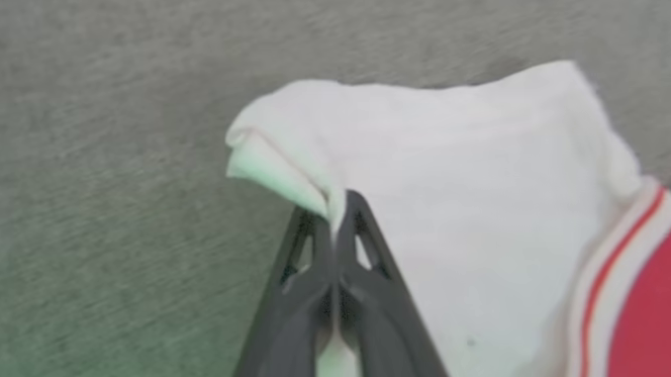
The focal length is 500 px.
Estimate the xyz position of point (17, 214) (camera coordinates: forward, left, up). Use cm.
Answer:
(12.3, 7.8, -0.6)

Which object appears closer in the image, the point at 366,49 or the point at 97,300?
the point at 97,300

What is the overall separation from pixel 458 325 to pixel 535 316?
0.029m

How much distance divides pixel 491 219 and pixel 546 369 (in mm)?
46

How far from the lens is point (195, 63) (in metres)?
0.147

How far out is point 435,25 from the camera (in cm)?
18.3

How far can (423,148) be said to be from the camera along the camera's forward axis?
0.155 metres

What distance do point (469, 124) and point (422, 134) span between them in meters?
0.020

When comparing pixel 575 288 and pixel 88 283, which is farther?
pixel 575 288

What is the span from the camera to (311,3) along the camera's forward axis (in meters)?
0.165

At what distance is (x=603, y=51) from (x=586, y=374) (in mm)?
139

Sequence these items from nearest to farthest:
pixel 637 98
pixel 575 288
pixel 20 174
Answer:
pixel 20 174, pixel 575 288, pixel 637 98

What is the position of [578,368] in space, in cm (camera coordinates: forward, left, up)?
(15.7, -7.3, -5.4)

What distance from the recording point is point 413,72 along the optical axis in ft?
0.571

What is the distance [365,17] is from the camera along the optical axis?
172 mm

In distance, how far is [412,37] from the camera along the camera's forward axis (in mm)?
177

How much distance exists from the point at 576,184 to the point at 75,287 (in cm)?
15.7

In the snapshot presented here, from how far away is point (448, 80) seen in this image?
178mm

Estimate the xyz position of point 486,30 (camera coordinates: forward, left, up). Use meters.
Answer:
(0.191, -0.060, 0.063)

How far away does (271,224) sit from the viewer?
0.471 feet

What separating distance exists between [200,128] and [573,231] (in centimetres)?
12.5

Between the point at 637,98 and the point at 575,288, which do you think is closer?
the point at 575,288

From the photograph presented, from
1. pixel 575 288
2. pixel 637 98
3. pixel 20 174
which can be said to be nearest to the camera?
pixel 20 174
